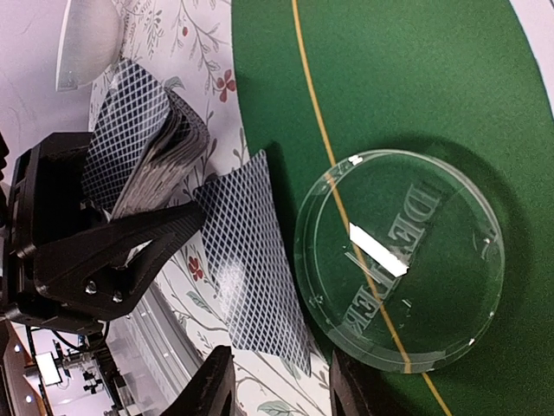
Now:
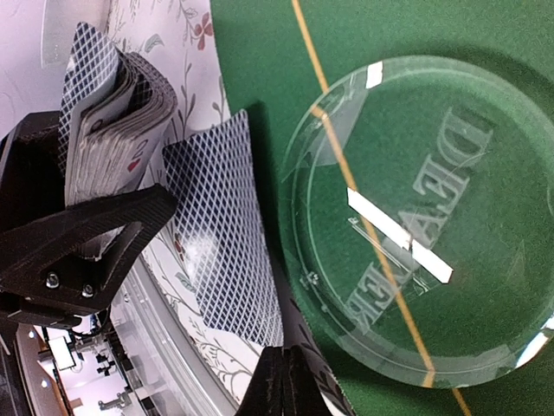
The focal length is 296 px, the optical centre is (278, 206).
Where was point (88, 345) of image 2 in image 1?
[76, 362]
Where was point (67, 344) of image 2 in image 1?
[54, 360]
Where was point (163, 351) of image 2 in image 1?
[163, 364]
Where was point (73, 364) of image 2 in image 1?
[59, 380]
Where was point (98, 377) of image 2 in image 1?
[84, 395]
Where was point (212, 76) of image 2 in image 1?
[233, 127]
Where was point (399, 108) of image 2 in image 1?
[383, 175]
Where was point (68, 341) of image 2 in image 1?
[55, 356]
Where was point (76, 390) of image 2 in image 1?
[62, 407]
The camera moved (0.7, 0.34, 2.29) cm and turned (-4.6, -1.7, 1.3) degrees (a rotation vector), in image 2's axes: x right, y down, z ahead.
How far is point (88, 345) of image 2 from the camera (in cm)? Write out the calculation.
Same point in image 1: (76, 362)
Lens distortion: too large to triangulate
Depth ≈ 239.7 cm
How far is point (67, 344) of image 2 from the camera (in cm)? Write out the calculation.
Same point in image 1: (54, 360)
Lens distortion: too large to triangulate
Depth ≈ 244.9 cm
